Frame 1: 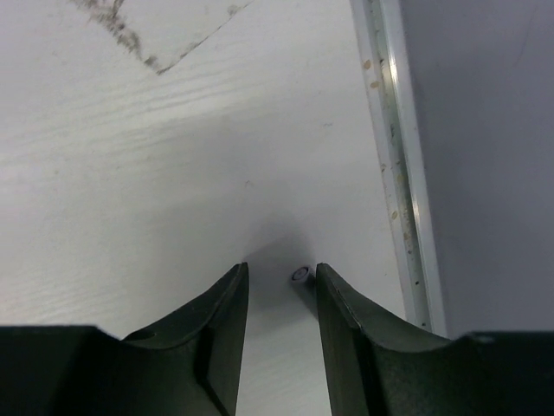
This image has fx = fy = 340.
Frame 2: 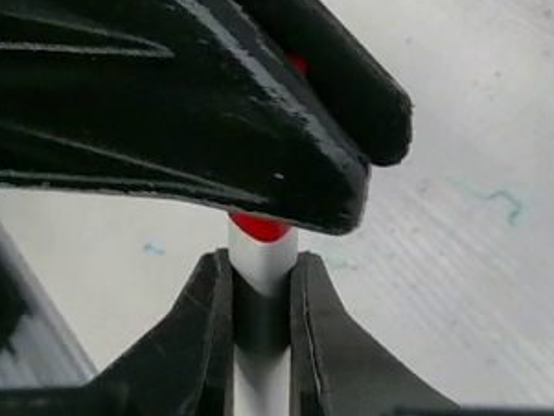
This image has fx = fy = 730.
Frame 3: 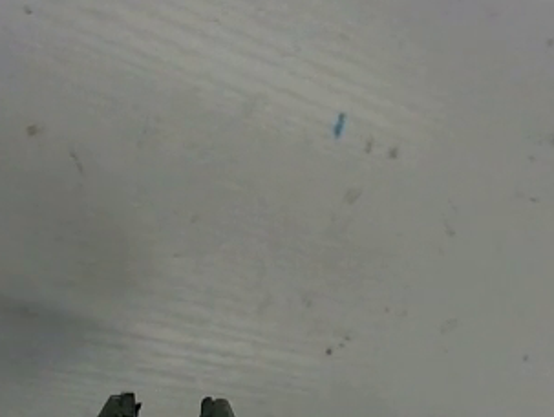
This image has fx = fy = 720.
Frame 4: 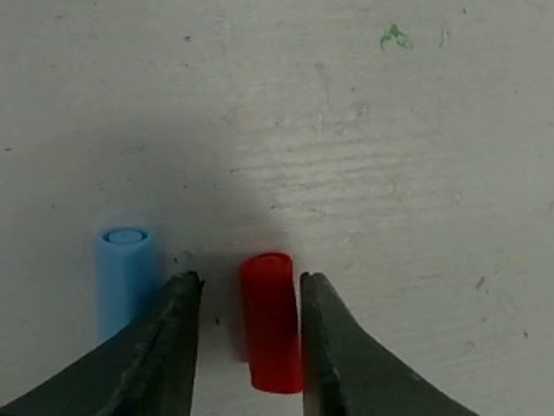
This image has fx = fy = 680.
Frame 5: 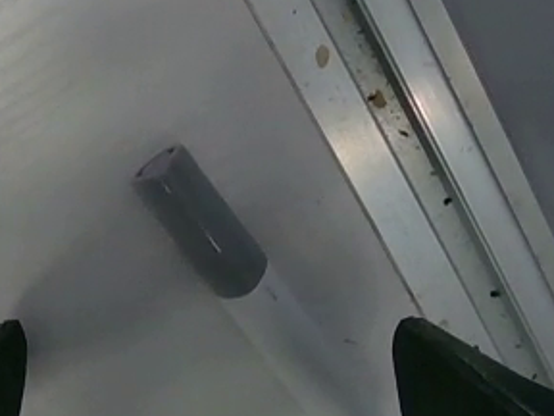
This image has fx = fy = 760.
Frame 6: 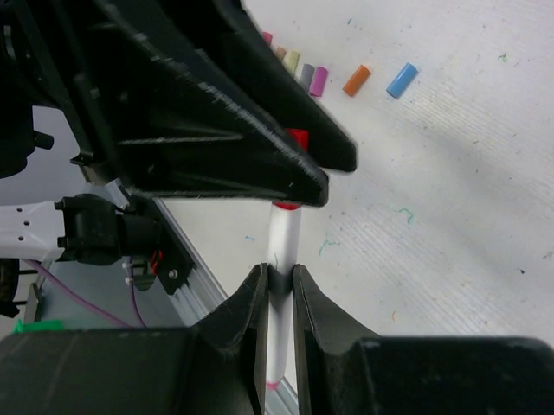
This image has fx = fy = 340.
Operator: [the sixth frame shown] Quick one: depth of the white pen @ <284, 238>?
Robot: The camera is 5.2 inches from the white pen @ <284, 238>.
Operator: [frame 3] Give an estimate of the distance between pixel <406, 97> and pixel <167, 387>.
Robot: approx 4.0 inches
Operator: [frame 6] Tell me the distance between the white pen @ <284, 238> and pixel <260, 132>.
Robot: It comes to 1.7 inches.
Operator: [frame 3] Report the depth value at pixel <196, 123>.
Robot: Roughly 7.0 inches from the viewpoint.
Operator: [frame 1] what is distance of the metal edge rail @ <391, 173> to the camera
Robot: I'd estimate 6.9 inches.
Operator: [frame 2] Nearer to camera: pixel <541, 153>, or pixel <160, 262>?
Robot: Pixel <541, 153>, it seems.
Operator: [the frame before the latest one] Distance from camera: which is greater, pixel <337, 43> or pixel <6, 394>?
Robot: I'd go with pixel <337, 43>.
